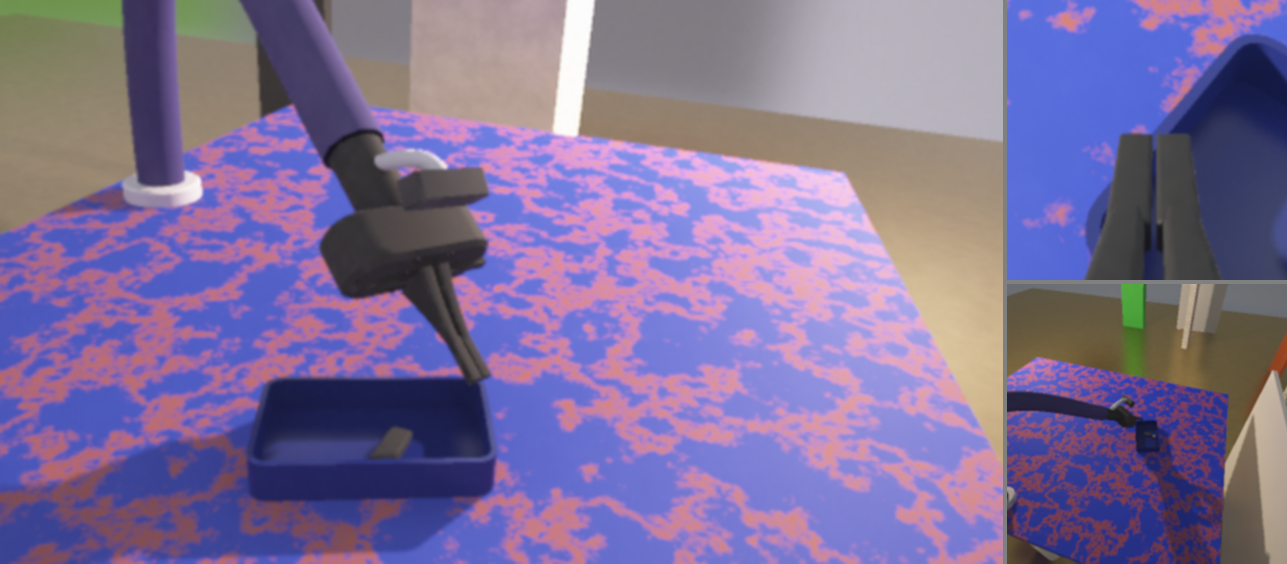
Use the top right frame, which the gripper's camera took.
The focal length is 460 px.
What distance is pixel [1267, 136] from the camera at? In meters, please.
0.185m

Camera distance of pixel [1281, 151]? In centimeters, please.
18.2cm

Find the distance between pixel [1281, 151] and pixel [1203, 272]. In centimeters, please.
11.4cm

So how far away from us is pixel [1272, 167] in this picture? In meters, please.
0.179m

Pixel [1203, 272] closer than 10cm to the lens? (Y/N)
Y

